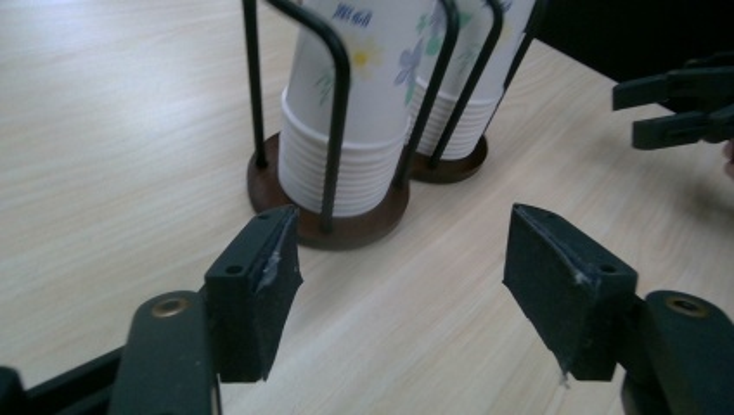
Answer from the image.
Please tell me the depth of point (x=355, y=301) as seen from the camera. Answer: 20.5 cm
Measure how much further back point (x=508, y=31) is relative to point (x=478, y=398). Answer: 3.5 cm
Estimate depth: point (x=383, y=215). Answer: 23.7 cm
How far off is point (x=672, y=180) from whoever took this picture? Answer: 36.6 cm
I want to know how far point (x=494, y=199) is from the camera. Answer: 28.7 cm
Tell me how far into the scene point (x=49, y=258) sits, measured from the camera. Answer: 18.4 cm
